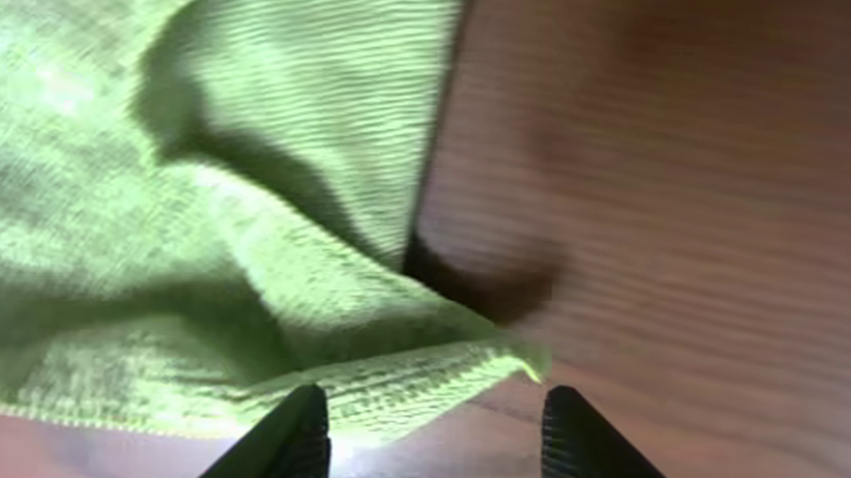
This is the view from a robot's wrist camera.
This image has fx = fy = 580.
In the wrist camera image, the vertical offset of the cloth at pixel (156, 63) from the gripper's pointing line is 4.3 centimeters up.
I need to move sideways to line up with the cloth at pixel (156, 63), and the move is 7.9 centimeters to the left.
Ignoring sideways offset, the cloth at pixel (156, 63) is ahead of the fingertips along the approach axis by 9.6 centimeters.
